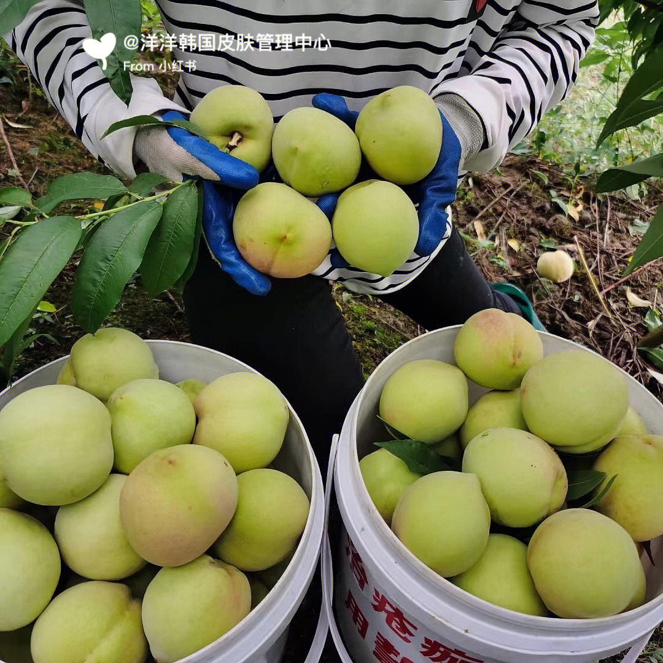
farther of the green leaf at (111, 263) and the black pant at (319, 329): black pant
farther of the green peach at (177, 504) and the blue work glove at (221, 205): blue work glove
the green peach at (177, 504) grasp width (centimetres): 7.3
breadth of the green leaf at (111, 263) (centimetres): 3.8
